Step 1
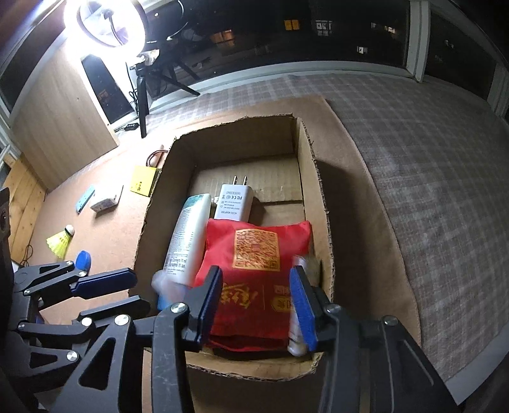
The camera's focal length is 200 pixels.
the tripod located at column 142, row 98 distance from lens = 0.347 m.
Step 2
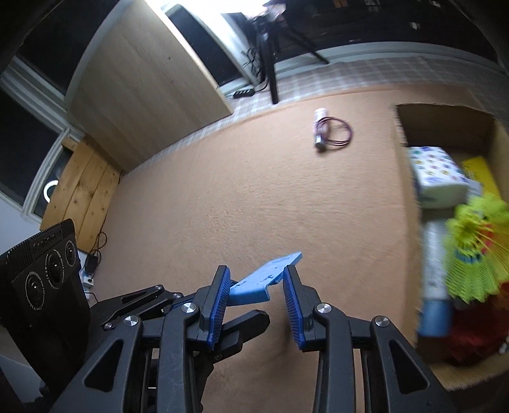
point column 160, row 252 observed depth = 0.338 m.
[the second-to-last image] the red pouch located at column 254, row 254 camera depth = 0.152 m.
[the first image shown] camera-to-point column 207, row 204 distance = 0.223 m.
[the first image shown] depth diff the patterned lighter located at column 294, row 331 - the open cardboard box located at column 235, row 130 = -0.098 m.
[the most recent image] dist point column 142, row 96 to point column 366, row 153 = 0.533 m.
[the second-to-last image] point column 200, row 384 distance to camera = 0.150 m.
